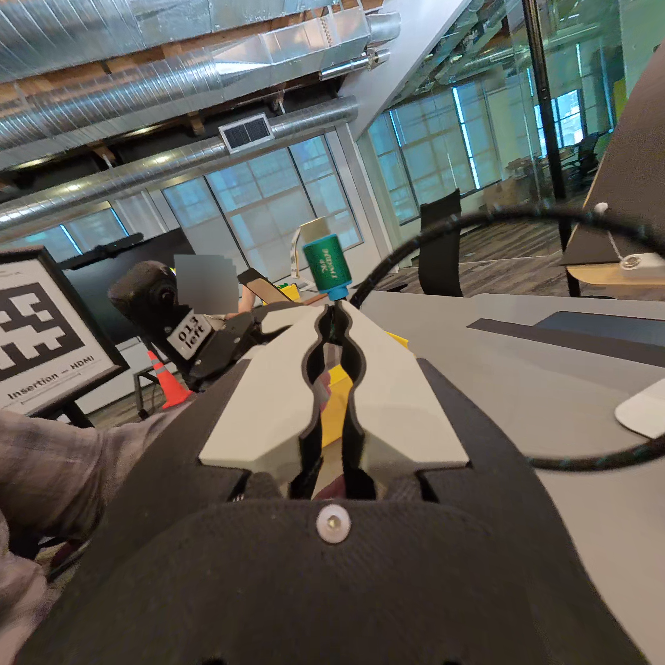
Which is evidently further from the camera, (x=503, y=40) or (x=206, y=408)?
(x=503, y=40)

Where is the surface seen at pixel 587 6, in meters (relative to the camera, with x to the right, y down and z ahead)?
(3.042, -3.889, 3.327)

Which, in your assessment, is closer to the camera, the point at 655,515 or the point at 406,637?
the point at 406,637

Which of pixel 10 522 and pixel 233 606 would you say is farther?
pixel 10 522

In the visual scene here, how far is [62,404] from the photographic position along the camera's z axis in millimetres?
554

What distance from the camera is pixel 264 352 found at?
0.098 m

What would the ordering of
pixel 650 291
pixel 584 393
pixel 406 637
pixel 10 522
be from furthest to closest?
1. pixel 650 291
2. pixel 584 393
3. pixel 10 522
4. pixel 406 637

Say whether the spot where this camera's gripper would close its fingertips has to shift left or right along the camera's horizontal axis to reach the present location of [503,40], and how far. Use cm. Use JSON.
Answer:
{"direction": "right", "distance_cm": 247.0}

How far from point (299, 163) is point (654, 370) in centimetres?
562.2

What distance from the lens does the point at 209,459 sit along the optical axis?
6.4 cm

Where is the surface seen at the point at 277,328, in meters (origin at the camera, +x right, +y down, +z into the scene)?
(-0.043, -0.003, 0.219)

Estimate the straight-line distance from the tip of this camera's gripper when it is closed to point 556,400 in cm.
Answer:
38.1

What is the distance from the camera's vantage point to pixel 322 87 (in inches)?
171.49

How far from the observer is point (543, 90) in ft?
4.385

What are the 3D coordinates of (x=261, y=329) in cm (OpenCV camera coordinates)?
(-5.9, -0.2, 23.1)

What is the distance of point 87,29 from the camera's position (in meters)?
1.812

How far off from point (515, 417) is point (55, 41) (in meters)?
3.181

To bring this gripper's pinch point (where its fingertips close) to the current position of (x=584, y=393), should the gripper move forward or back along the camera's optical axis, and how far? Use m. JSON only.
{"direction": "forward", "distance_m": 0.209}

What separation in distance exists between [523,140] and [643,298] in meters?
4.872

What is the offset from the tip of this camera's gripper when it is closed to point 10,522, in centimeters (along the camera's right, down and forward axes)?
(-33.0, 21.0, 13.3)

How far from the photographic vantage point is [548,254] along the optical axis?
2.962m

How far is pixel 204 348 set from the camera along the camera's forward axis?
0.835 ft

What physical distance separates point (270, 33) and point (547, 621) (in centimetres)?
397.8

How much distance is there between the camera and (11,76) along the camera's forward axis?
1885 millimetres

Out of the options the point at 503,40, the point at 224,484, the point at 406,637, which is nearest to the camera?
the point at 406,637

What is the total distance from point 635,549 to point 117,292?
0.427 meters

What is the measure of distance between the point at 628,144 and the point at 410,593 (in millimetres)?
468
